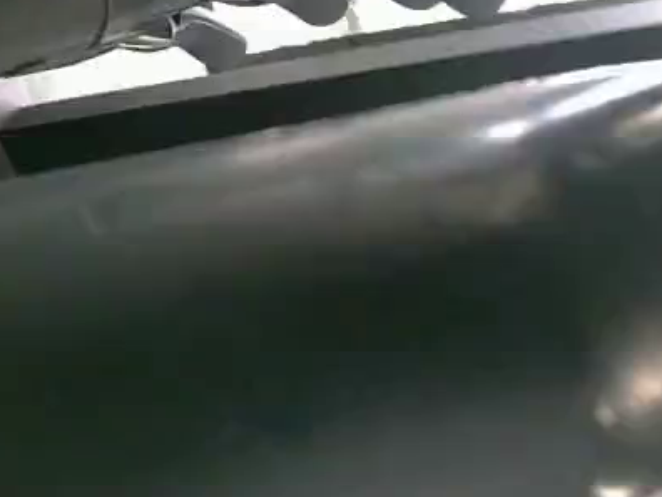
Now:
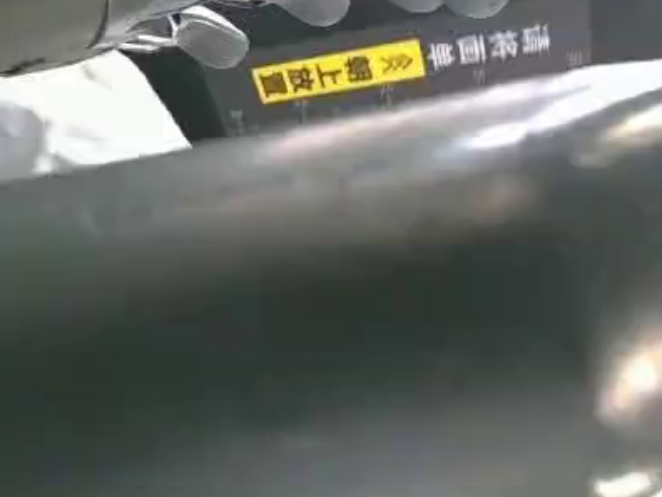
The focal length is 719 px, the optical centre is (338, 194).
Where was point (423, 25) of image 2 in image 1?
hidden
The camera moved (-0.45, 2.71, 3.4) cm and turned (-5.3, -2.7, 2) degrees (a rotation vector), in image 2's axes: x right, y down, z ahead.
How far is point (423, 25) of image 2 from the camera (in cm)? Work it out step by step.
Match in image 1: hidden, so can't triangulate
Estimated depth ≈ 35.1 cm
